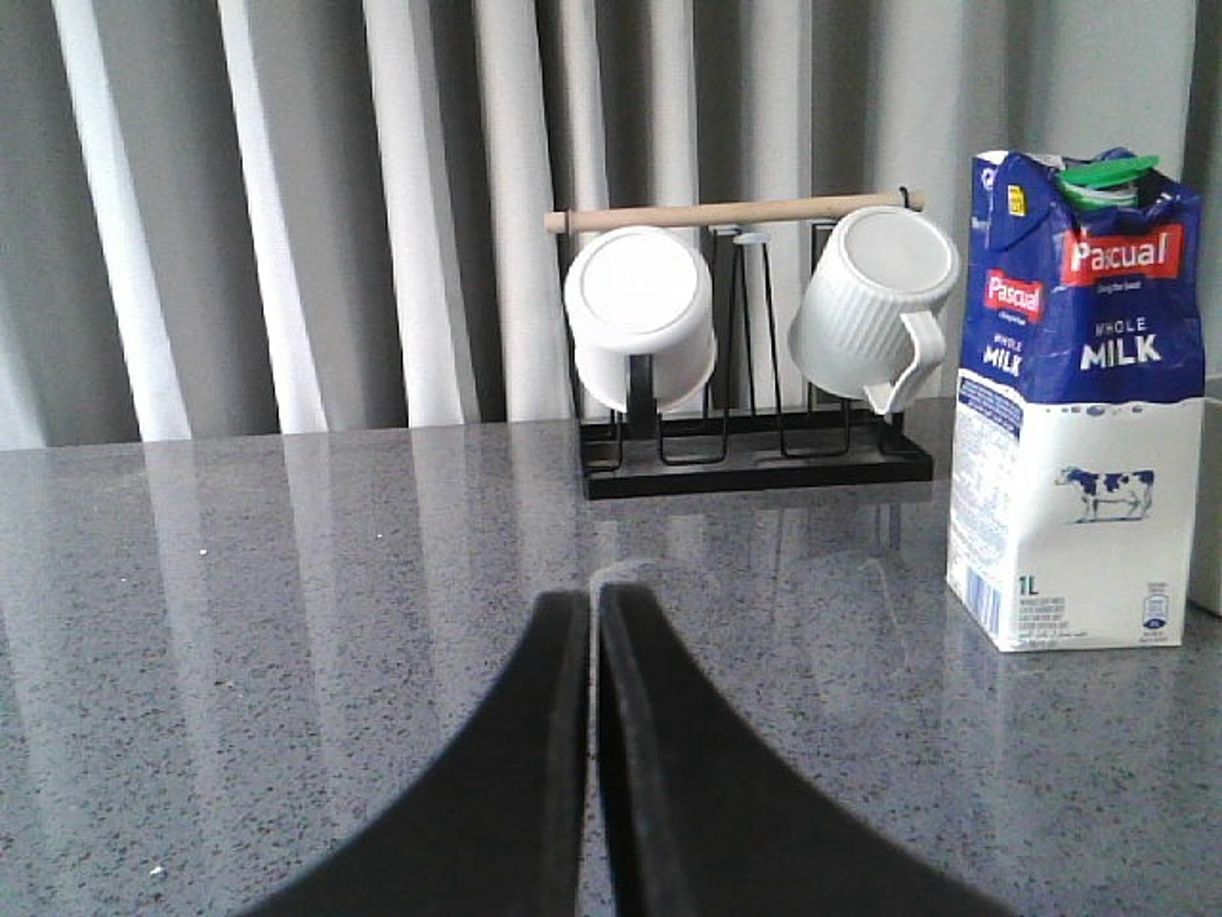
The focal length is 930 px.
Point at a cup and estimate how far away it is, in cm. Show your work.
Position in the image: (867, 339)
Opposite edges: (843, 396), (920, 217)
Apparent span = sqrt((920 - 843)^2 + (396 - 217)^2) = 195 px
True span ≈ 11.7 cm
Distance = focal length * true span / apparent span = 930 * 11.7 / 195 = 55.8 cm
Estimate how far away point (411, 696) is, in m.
0.389
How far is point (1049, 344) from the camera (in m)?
0.355
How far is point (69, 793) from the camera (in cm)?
34.3
